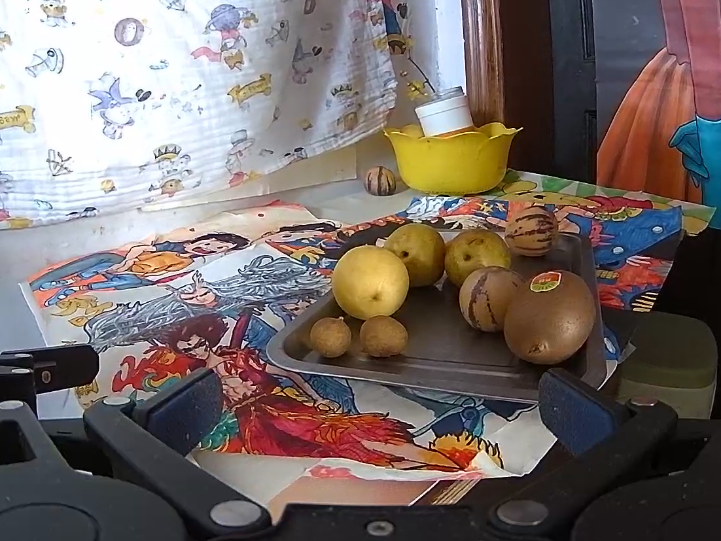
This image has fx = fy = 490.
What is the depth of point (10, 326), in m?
0.395
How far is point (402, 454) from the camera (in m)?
0.215
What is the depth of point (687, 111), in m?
0.780
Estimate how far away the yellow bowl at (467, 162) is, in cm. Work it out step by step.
Actual span ≈ 17.0 cm
Edge pixels: (397, 161), (508, 158)
Apparent span = √((508 - 397)² + (161 - 158)²) = 111 px
Depth = focal length × actual span / apparent span = 490 × 17.0 / 111 = 75.0 cm
